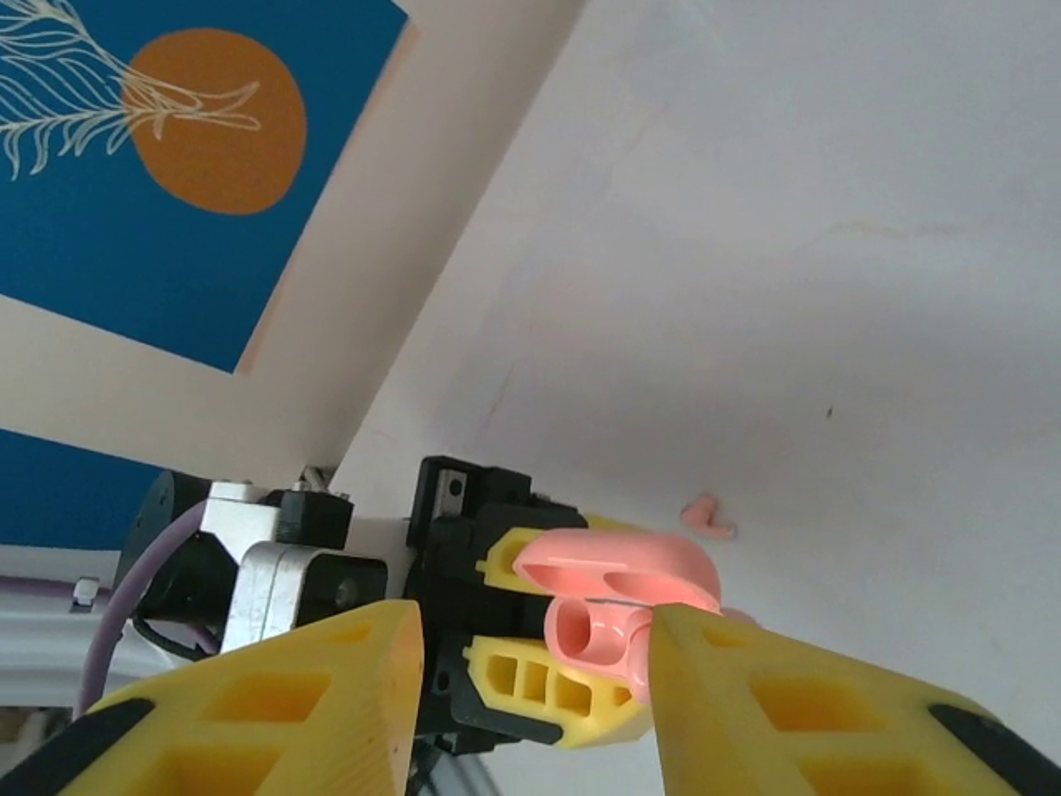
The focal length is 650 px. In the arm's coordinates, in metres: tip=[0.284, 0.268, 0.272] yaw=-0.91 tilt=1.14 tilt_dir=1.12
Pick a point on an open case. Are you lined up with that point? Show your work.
Open case: pixel (622, 581)
Spot straight below the gripper: (988, 705)
Error right in the picture ≈ -0.029 m
Error up in the picture ≈ 0.021 m
Picture right, in the arm's axes = (cos(yaw), sin(yaw)) = (cos(-0.91), sin(-0.91)) = (0.614, -0.790)
Picture up, in the arm's axes = (-sin(yaw), cos(yaw)) = (0.790, 0.614)
Move = error right × picture right + error up × picture up = -0.029 × (0.614, -0.790) + 0.021 × (0.790, 0.614) = (-0.001, 0.036) m
New position = tip + move = (0.284, 0.268) + (-0.001, 0.036) = (0.283, 0.304) m
Distance to move = √((-0.001)² + 0.036²) = 0.036 m
Lined up (within 0.02 m)? 0.036 ≥ 0.02, so no
